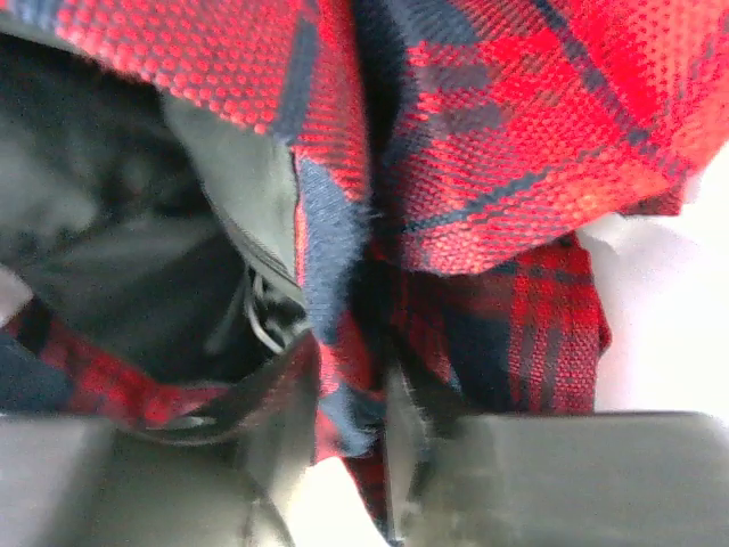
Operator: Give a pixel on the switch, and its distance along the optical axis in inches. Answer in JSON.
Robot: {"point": null, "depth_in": null}
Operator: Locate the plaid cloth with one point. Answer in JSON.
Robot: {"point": [513, 103]}
